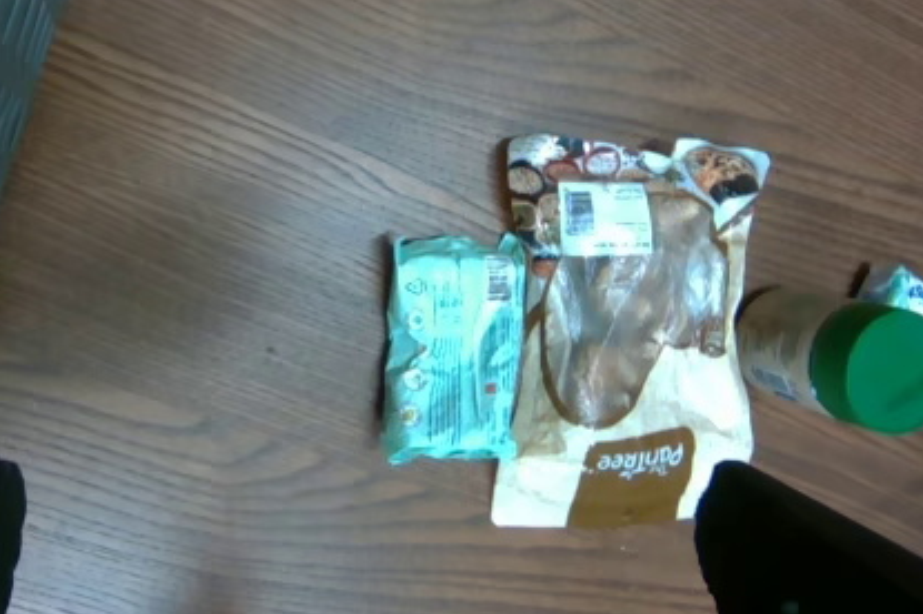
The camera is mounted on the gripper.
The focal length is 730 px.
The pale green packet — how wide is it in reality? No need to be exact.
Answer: My estimate is 0.07 metres.
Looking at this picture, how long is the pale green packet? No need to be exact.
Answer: 0.11 metres or so.
